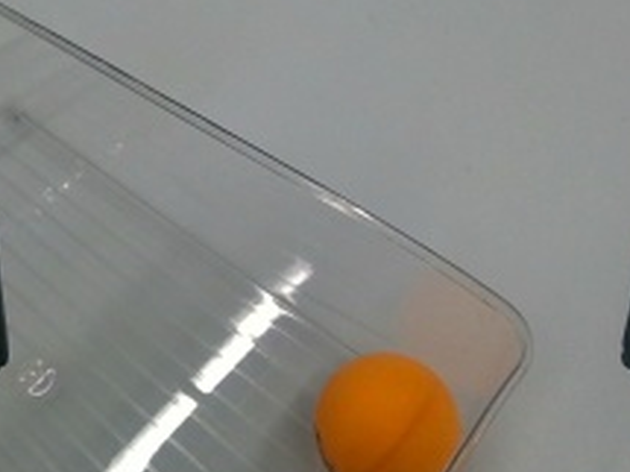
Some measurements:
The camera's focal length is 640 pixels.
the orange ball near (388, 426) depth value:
0.168 m
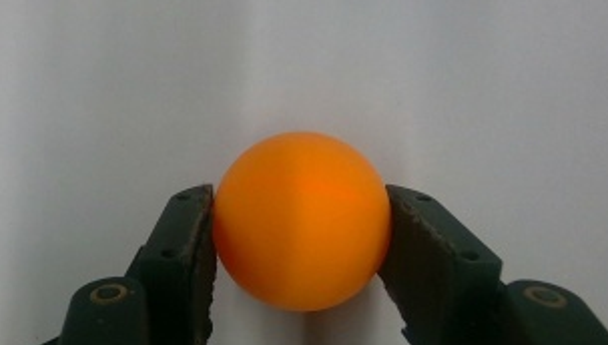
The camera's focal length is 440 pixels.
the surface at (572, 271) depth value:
0.123 m
